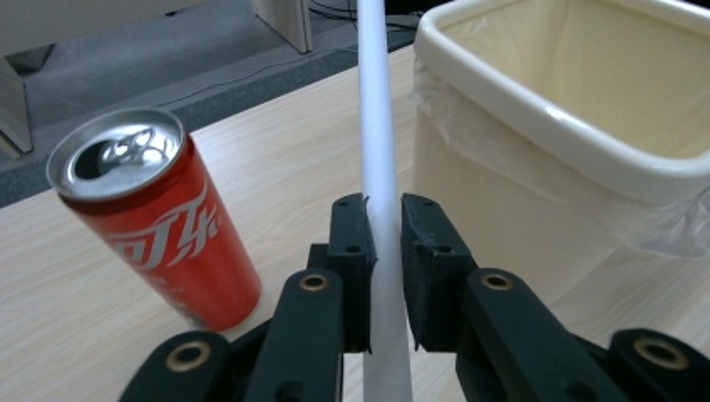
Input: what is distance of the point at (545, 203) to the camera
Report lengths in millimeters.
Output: Depth: 181 mm.
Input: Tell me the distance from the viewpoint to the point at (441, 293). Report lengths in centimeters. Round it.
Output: The camera is 8 cm from the point at (441, 293).
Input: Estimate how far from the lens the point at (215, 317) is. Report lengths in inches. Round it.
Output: Depth: 9 in.
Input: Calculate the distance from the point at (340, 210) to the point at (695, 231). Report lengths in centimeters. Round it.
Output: I get 20 cm.
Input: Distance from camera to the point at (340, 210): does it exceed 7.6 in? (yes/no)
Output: No
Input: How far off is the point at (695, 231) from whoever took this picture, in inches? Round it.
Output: Its depth is about 7 in.
